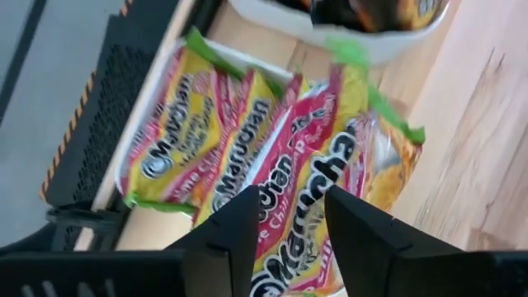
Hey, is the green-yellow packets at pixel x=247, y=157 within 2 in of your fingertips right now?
No
